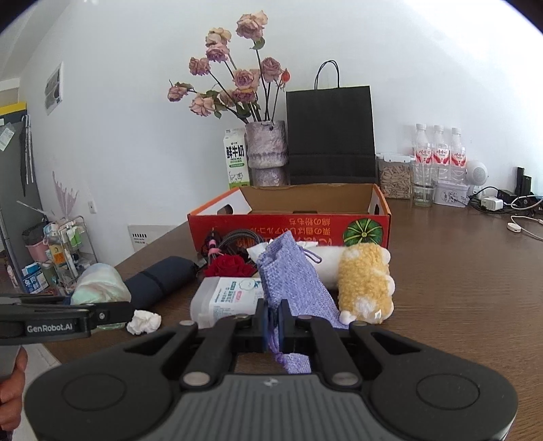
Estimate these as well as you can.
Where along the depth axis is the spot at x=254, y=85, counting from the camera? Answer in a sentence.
That's 57.9 cm.

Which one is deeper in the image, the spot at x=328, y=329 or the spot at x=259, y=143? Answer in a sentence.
It would be the spot at x=259, y=143.

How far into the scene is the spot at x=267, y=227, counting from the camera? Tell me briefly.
Somewhere near 37.8 cm.

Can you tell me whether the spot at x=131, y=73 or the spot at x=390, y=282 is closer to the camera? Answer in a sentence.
It looks like the spot at x=390, y=282 is nearer.

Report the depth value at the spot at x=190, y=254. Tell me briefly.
44.4 cm.

